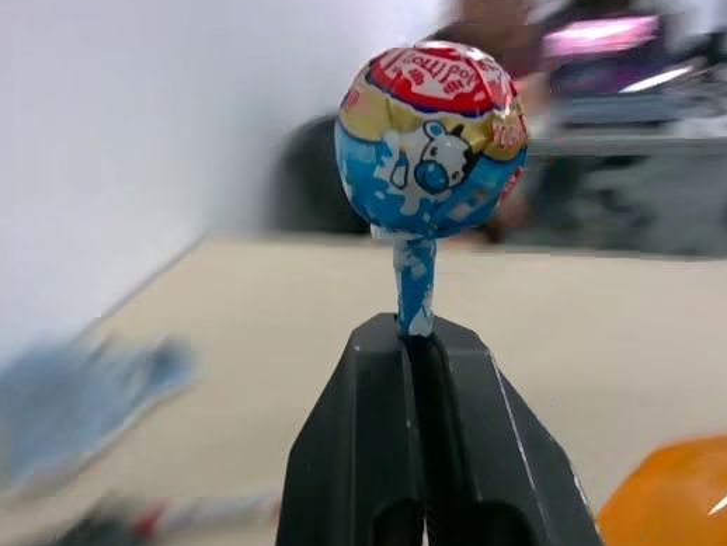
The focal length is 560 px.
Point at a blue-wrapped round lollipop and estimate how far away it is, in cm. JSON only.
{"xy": [431, 129], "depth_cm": 8.2}
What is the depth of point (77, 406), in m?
0.528
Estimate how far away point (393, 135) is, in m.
0.083
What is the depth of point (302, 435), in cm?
6.8
